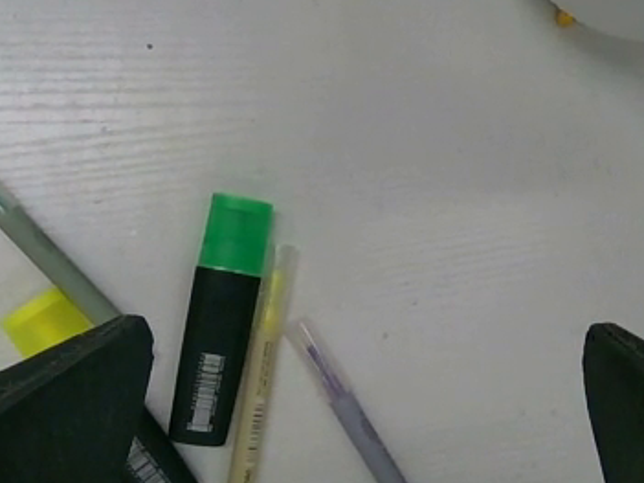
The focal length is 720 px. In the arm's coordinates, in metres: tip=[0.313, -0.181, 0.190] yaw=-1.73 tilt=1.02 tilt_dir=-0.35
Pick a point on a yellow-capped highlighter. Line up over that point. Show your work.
Yellow-capped highlighter: at (44, 320)
Going straight down, the gripper lands at: (265, 330)
Offset right in the image ≈ -0.087 m
Offset up in the image ≈ 0.003 m
Image right, in the arm's axes = (cos(yaw), sin(yaw)) = (cos(-1.73), sin(-1.73)) = (-0.159, -0.987)
Image up, in the arm's axes = (-sin(yaw), cos(yaw)) = (0.987, -0.159)
Move = offset right × image right + offset up × image up = -0.087 × (-0.159, -0.987) + 0.003 × (0.987, -0.159) = (0.017, 0.085) m
New position = tip + move = (0.313, -0.181) + (0.017, 0.085) = (0.330, -0.096) m
Length of the move = √(0.017² + 0.085²) = 0.087 m
Lined up to begin with (within 0.02 m)? 0.087 ≥ 0.02, so no
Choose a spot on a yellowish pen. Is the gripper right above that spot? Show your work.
Yellowish pen: at (255, 397)
Going straight down, the gripper lands at: (265, 330)
Offset right in the image ≈ -0.004 m
Offset up in the image ≈ -0.028 m
Image right, in the arm's axes = (cos(yaw), sin(yaw)) = (cos(-1.73), sin(-1.73)) = (-0.159, -0.987)
Image up, in the arm's axes = (-sin(yaw), cos(yaw)) = (0.987, -0.159)
Move = offset right × image right + offset up × image up = -0.004 × (-0.159, -0.987) + (-0.028) × (0.987, -0.159) = (-0.027, 0.008) m
New position = tip + move = (0.313, -0.181) + (-0.027, 0.008) = (0.286, -0.173) m
Length of the move = √((-0.027)² + 0.008²) = 0.028 m
Lined up (within 0.02 m)? 0.028 ≥ 0.02, so no
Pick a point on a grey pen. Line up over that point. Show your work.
Grey pen: at (21, 232)
Going straight down, the gripper lands at: (265, 330)
Offset right in the image ≈ -0.097 m
Offset up in the image ≈ 0.039 m
Image right, in the arm's axes = (cos(yaw), sin(yaw)) = (cos(-1.73), sin(-1.73)) = (-0.159, -0.987)
Image up, in the arm's axes = (-sin(yaw), cos(yaw)) = (0.987, -0.159)
Move = offset right × image right + offset up × image up = -0.097 × (-0.159, -0.987) + 0.039 × (0.987, -0.159) = (0.054, 0.090) m
New position = tip + move = (0.313, -0.181) + (0.054, 0.090) = (0.367, -0.091) m
Length of the move = √(0.054² + 0.090²) = 0.105 m
Lined up to begin with (within 0.02 m)? 0.105 ≥ 0.02, so no
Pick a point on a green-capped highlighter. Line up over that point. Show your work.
Green-capped highlighter: at (228, 318)
Going straight down, the gripper lands at: (265, 330)
Offset right in the image ≈ -0.016 m
Offset up in the image ≈ 0.005 m
Image right, in the arm's axes = (cos(yaw), sin(yaw)) = (cos(-1.73), sin(-1.73)) = (-0.159, -0.987)
Image up, in the arm's axes = (-sin(yaw), cos(yaw)) = (0.987, -0.159)
Move = offset right × image right + offset up × image up = -0.016 × (-0.159, -0.987) + 0.005 × (0.987, -0.159) = (0.007, 0.015) m
New position = tip + move = (0.313, -0.181) + (0.007, 0.015) = (0.320, -0.166) m
Length of the move = √(0.007² + 0.015²) = 0.017 m
Lined up to begin with (within 0.02 m)? 0.017 < 0.02, so yes
